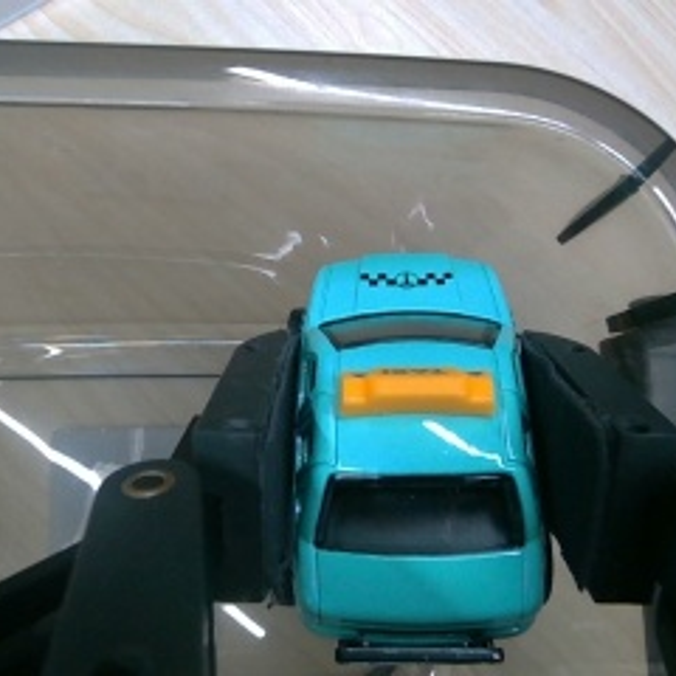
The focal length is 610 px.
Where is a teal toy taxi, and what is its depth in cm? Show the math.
Location: (409, 440)
Edges: (297, 449), (533, 449)
Span in pixels = 533 - 297 = 236 px
Actual span ≈ 3.2 cm
Distance = focal length · actual span / span in pixels = 610 · 3.2 / 236 = 8.3 cm
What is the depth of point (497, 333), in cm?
9.3
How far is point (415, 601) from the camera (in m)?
0.077
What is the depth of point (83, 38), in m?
0.221
